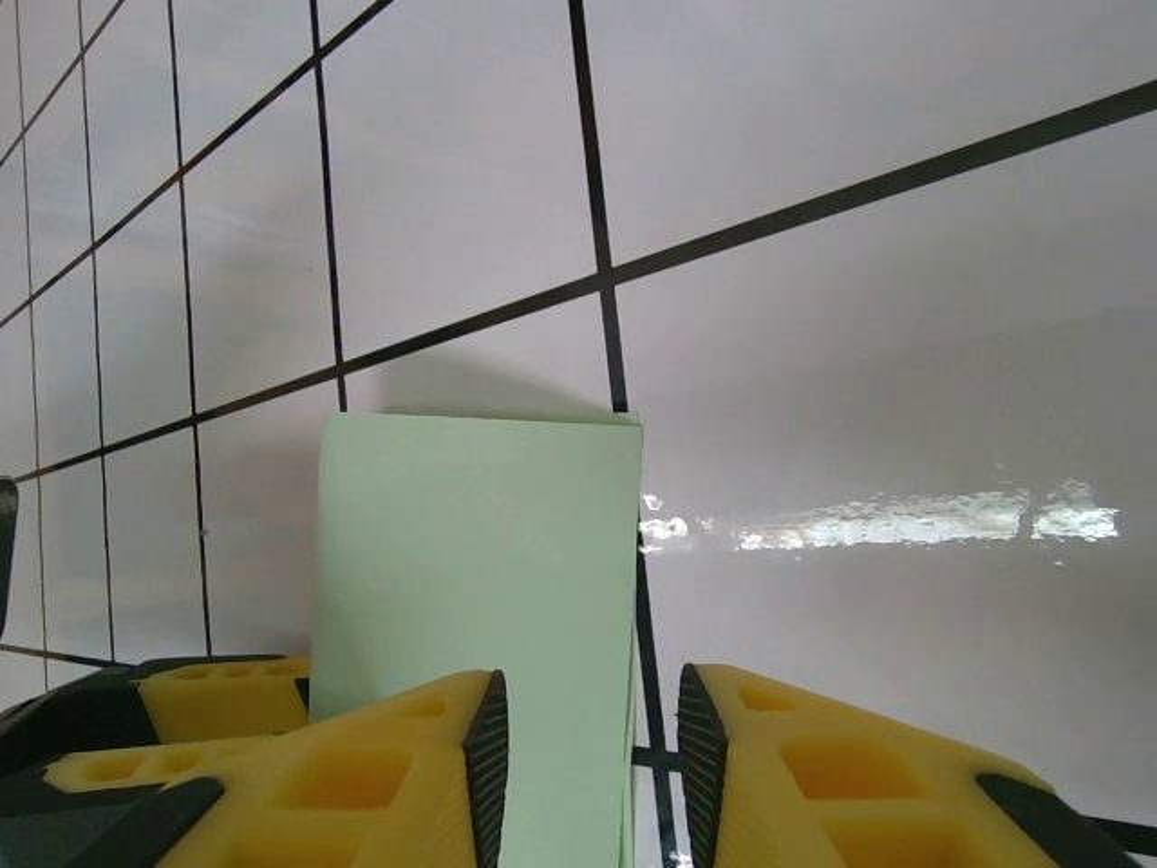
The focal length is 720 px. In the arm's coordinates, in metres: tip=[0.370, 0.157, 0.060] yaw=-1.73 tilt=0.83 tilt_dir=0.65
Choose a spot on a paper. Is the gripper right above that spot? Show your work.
Paper: pixel (479, 545)
Where the gripper would land: (759, 640)
Gap right in the picture ≈ -0.061 m
Gap up in the picture ≈ 0.016 m
Picture right, in the arm's axes = (cos(yaw), sin(yaw)) = (cos(-1.73), sin(-1.73)) = (-0.159, -0.987)
Picture up, in the arm's axes = (-sin(yaw), cos(yaw)) = (0.987, -0.159)
Move = gap right × picture right + gap up × picture up = -0.061 × (-0.159, -0.987) + 0.016 × (0.987, -0.159) = (0.025, 0.058) m
New position = tip + move = (0.370, 0.157) + (0.025, 0.058) = (0.395, 0.215) m
Length of the move = √(0.025² + 0.058²) = 0.063 m
Lined up (within 0.02 m)? 0.063 ≥ 0.02, so no
